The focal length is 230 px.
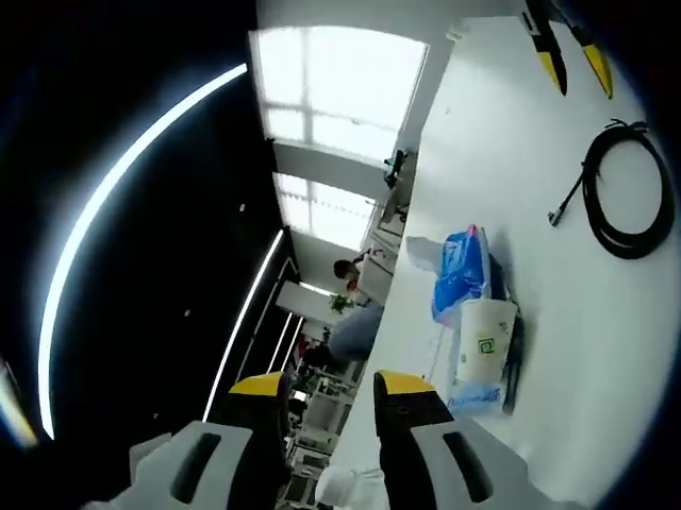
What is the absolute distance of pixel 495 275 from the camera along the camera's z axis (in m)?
0.257

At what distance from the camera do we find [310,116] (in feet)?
7.560

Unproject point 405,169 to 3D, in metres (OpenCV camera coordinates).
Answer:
(0.730, -1.063, 2.138)

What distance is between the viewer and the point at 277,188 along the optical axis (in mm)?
3951

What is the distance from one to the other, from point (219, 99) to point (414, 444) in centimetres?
317.2

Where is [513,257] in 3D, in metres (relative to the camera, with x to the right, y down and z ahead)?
(0.251, -0.018, 0.248)

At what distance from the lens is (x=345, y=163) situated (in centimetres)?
282.2

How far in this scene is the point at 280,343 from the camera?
514.6 cm

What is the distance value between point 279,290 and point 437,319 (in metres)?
5.153

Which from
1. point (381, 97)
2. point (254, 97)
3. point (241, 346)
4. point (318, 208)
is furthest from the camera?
point (241, 346)

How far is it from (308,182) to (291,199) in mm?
731

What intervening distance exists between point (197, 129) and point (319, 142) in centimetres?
161.4

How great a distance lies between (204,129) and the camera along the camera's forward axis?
1.940 m

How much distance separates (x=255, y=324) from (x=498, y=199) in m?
5.339

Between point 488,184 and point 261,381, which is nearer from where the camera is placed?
point 261,381

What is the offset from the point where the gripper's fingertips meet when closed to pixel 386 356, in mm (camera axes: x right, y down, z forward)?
(175, 249, 602)

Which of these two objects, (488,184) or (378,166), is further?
(378,166)

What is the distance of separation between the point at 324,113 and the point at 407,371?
273.7 cm

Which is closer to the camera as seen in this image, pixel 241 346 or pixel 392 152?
pixel 392 152

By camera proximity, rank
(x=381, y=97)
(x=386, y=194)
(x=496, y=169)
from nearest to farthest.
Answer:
(x=496, y=169), (x=381, y=97), (x=386, y=194)

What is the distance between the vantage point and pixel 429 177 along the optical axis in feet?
3.311

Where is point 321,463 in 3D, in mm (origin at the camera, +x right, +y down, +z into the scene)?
(-242, 3133, 2631)

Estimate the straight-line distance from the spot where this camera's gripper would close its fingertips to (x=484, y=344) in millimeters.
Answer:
164

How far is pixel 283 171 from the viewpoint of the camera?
3.418 m

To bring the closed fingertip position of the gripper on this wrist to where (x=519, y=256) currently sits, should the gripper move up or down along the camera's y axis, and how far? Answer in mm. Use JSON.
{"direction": "up", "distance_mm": 69}

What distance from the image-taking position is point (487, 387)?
0.601ft

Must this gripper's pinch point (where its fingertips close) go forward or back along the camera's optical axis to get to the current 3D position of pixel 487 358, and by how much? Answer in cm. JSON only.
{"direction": "forward", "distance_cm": 5.0}
